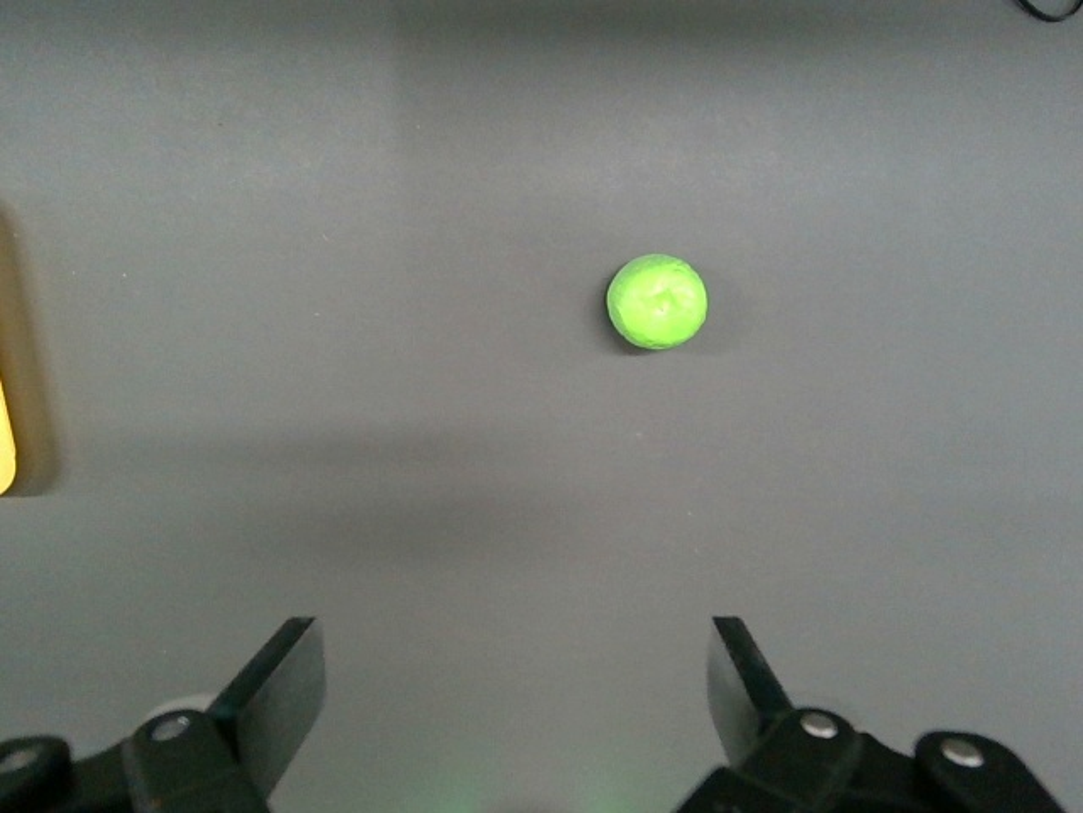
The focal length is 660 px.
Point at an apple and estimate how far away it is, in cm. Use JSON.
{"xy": [659, 304], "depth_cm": 47.5}
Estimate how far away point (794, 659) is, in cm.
60.4
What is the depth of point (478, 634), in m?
0.60
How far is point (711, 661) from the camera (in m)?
0.15
